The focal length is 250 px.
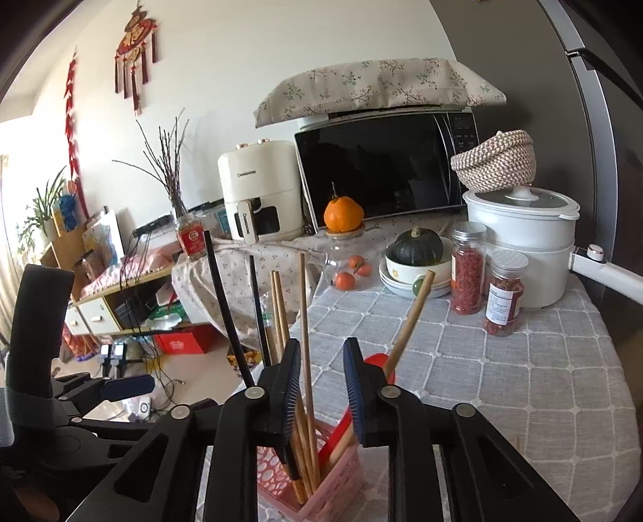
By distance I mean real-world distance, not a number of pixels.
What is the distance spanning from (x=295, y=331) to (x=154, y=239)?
0.872 meters

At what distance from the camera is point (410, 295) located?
0.432m

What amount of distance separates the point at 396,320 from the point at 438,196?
339 millimetres

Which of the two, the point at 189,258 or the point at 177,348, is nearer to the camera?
the point at 189,258

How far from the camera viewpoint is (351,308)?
0.466m

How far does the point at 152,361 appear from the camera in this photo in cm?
93.1

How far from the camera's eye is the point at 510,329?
0.288 meters

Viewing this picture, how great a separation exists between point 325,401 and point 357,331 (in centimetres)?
14.3

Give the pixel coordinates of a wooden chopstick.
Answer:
(304,321)

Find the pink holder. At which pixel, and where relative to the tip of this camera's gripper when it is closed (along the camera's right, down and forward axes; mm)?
(334, 478), offset (6, 89, -7)

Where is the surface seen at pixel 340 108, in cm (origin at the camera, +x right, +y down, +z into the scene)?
(3.6, -36.8, 42.8)

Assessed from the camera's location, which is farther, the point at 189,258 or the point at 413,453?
the point at 189,258

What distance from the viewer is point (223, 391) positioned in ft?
2.452

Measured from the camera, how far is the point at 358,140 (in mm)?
482

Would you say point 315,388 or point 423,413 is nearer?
point 423,413

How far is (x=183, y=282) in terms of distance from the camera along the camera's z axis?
68.2 centimetres

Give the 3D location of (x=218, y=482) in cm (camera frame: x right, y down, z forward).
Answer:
(-2.4, 4.6, 3.9)

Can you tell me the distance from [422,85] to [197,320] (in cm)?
92.7

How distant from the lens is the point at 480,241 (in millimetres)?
306
